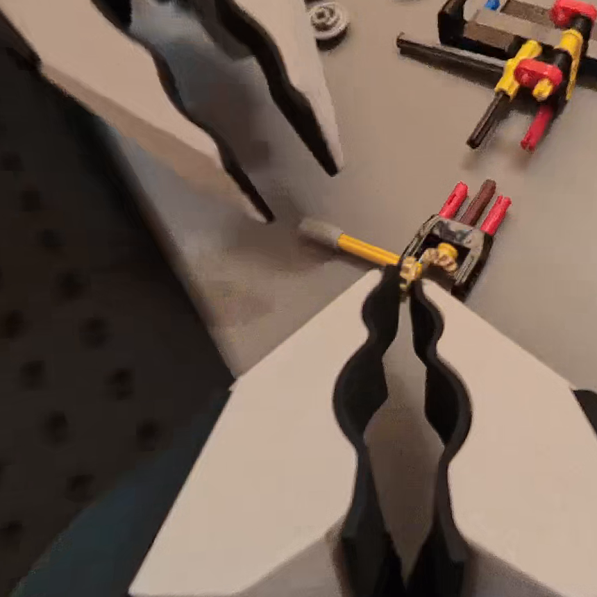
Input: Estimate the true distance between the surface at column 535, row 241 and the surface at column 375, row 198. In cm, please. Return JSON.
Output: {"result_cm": 6.0}
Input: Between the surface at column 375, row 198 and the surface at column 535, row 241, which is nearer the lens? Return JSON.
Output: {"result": "surface at column 535, row 241"}
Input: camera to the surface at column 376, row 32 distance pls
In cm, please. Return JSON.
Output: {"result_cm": 23.4}
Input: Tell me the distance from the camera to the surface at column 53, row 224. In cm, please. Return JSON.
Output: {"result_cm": 22.2}
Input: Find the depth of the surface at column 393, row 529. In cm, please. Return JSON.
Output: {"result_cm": 15.8}
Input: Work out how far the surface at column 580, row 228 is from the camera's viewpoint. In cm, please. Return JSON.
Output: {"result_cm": 17.2}
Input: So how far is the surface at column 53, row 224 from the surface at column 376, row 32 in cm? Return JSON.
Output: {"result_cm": 14.3}
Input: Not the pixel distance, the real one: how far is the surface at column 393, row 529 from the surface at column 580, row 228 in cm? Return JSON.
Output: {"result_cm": 11.3}
